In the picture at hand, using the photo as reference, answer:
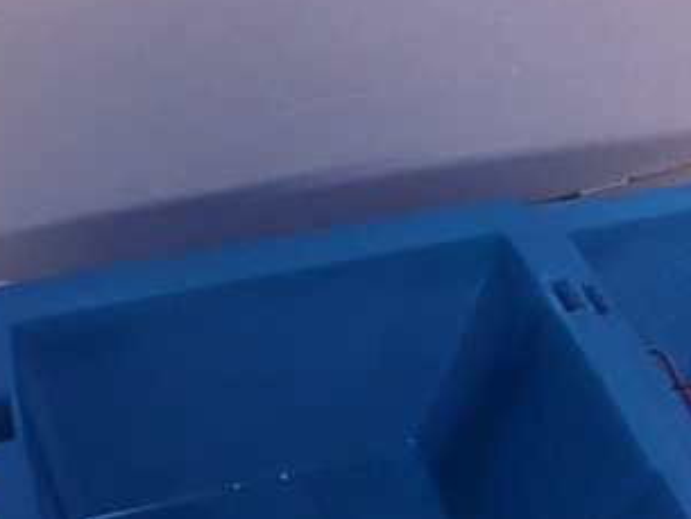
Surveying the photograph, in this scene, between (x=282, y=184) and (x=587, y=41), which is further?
(x=587, y=41)

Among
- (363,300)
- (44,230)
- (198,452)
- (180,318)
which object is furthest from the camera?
(44,230)

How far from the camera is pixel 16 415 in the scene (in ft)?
0.483

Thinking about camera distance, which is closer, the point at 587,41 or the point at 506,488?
the point at 506,488

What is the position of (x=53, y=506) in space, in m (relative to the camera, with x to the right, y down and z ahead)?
(-0.071, 0.061, 0.173)

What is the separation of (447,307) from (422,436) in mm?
69

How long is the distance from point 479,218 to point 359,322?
4.4cm

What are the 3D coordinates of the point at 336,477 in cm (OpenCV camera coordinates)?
(-0.3, 7.7, 26.7)

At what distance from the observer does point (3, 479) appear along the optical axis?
5.43 inches

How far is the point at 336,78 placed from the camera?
0.941ft

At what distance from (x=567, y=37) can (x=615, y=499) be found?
22.8 cm

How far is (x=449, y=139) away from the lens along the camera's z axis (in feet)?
1.148

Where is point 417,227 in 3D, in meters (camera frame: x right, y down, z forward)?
(0.019, -0.008, 0.204)

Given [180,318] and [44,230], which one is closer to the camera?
[180,318]

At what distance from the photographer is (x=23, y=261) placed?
0.272m

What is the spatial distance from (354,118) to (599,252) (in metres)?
0.119

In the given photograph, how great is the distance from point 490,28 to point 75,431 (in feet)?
0.737

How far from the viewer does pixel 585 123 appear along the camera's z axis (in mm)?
396

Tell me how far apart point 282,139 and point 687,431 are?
0.611 feet

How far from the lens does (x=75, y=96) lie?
0.234 meters

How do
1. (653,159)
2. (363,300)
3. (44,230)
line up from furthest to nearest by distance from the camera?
(653,159)
(44,230)
(363,300)

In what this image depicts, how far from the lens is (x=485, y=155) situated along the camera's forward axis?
1.222 feet

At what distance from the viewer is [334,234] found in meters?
0.197
